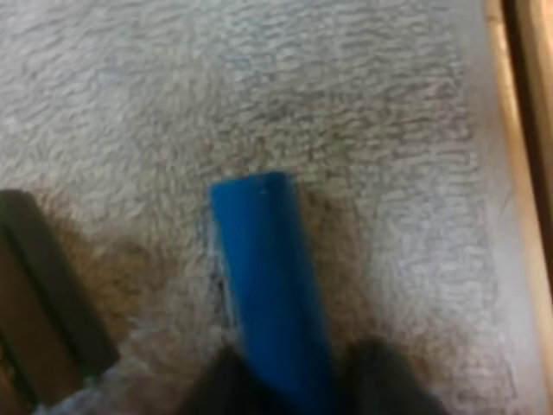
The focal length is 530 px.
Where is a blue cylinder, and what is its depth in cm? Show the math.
Pixel: (256, 207)
Opposite edges: (236, 307), (317, 289)
Span in pixels = sqrt((317 - 236)^2 + (307 - 289)^2) = 83 px
Physical span ≈ 1.3 cm
Distance from the camera = focal length * physical span / span in pixels = 530 * 1.3 / 83 = 8.3 cm
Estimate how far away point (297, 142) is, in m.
0.10
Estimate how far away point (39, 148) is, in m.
0.10
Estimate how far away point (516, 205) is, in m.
0.10
